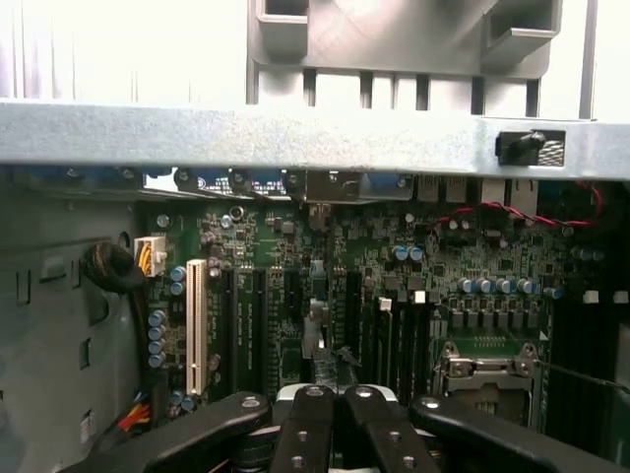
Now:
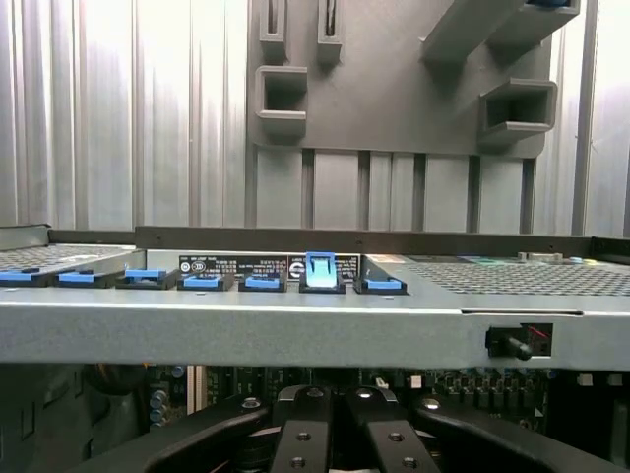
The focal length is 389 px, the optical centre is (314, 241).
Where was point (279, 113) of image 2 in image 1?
[280, 18]
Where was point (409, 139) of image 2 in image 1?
[413, 57]
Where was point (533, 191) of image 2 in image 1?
[537, 114]
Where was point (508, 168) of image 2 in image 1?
[512, 89]
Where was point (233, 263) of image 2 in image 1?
hidden
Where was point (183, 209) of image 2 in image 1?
hidden
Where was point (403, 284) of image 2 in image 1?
hidden
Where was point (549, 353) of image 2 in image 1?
[562, 163]
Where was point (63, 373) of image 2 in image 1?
[60, 257]
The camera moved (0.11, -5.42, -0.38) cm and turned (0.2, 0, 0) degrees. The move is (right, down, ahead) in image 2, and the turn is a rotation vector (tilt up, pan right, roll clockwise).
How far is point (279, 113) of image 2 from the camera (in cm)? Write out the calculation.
In image 1: (280, 18)
Lens distortion: small
With the camera's turn undone = (280, 18) rotated by (-0.2, 0, 0) degrees = (280, 20)
Shift in y = 20 - 113 = -93 px
Pixels from centre = 20 - 241 = -221 px
Depth = (focal length · move down - pixels from centre · move ahead) / shift = (389 · (-5.42) - (-221) · (-0.38)) / (-93) = (-2108.38 - 83.98) / (-93) = -2192.36 / (-93) = 23.6 cm
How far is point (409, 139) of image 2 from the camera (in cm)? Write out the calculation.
In image 1: (413, 57)
Lens distortion: small
With the camera's turn undone = (413, 57) rotated by (-0.2, 0, 0) degrees = (413, 59)
Shift in y = 59 - 139 = -80 px
Pixels from centre = 59 - 241 = -182 px
Depth = (focal length · move down - pixels from centre · move ahead) / shift = (389 · (-5.42) - (-182) · (-0.38)) / (-80) = (-2108.38 - 69.16) / (-80) = -2177.54 / (-80) = 27.2 cm
